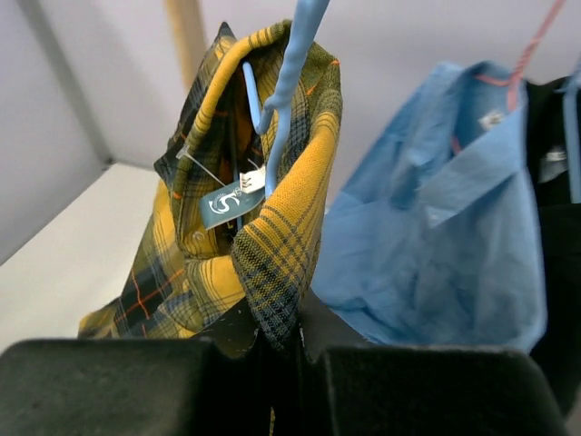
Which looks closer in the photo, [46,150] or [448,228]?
[448,228]

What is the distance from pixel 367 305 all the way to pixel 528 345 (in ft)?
1.245

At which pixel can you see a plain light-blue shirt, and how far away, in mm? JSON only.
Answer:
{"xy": [436, 236], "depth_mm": 470}

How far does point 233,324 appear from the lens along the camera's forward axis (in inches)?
3.33

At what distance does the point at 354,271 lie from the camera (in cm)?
71.4

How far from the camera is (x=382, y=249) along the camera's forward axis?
0.715 meters

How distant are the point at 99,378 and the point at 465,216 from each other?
42.1cm

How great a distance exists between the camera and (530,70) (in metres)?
0.571

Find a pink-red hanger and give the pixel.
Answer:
(524, 60)

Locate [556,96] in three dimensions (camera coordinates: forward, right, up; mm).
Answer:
(324, 246, 114)

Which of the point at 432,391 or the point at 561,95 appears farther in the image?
the point at 561,95

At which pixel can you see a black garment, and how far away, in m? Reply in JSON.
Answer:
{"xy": [558, 227], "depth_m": 0.289}

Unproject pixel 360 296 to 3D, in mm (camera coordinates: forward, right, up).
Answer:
(659, 131, -140)

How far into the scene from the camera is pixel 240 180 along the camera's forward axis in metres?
0.151

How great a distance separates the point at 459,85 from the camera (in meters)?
0.408

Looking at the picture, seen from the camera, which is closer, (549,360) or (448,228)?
(549,360)

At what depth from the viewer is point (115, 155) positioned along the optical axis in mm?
1091

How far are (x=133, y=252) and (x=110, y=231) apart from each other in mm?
108

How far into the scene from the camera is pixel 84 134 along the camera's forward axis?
101.5 cm

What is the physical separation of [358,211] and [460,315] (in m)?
0.341
